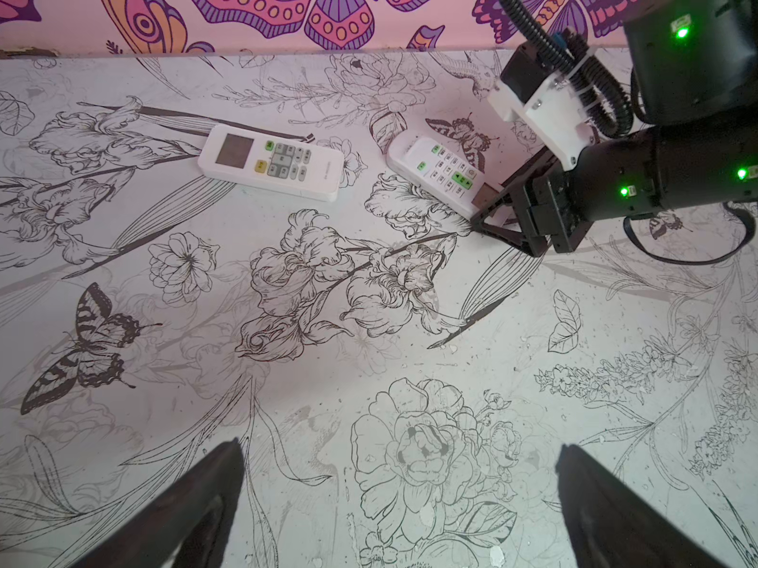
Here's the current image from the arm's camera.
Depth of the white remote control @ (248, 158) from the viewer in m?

0.310 m.

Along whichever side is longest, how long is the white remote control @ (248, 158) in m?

0.131 m.

